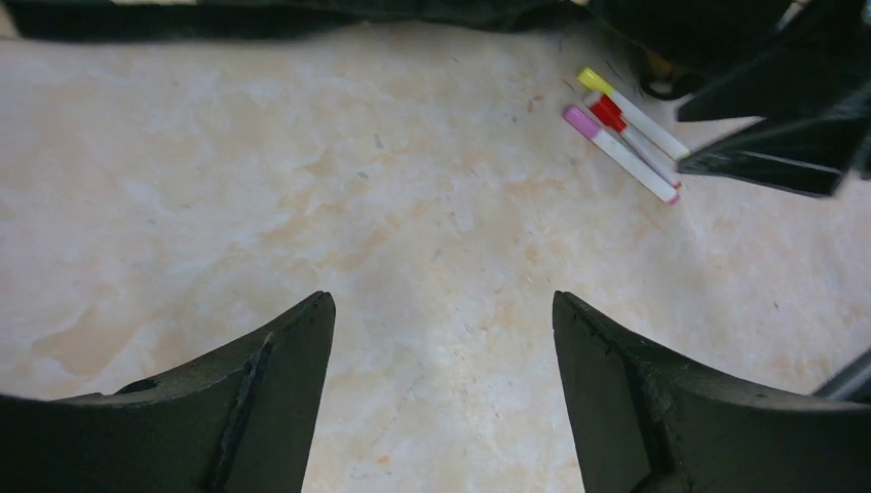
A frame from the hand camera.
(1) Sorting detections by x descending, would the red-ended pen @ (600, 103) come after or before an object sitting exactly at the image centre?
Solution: Before.
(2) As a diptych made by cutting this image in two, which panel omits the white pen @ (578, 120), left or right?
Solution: Left.
